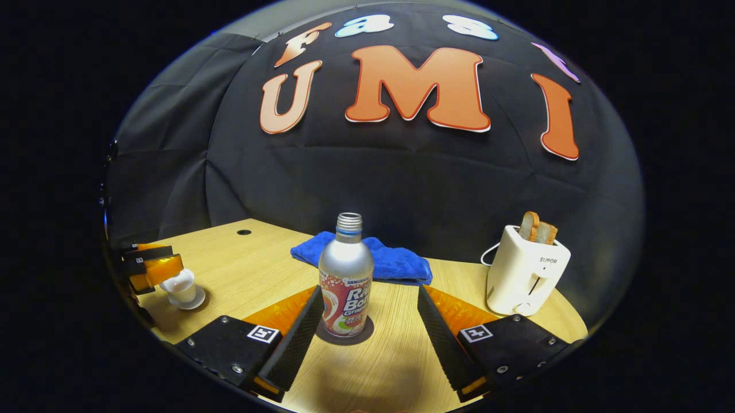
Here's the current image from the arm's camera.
> how far between point (354, 302) and the blue towel at (396, 264)
a) 23 cm b) 9 cm c) 14 cm
a) 23 cm
> For the dark coaster at (367, 332) and the blue towel at (396, 264), which is farther from the camera?
a) the blue towel b) the dark coaster
a) the blue towel
> If you measured straight from the dark coaster at (367, 332) to point (323, 223) with a ruler, what would you get?
a) 39 cm b) 62 cm
a) 39 cm
> Please tell me the depth of point (323, 223) as seen from the camera.
a) 118 cm b) 254 cm c) 544 cm d) 55 cm
d) 55 cm
> I want to know how far point (443, 101) is from the camera.
a) 287 cm b) 33 cm c) 140 cm d) 68 cm
b) 33 cm
> Work out how far point (243, 175) is from point (282, 141).
a) 17 cm b) 27 cm c) 11 cm
b) 27 cm
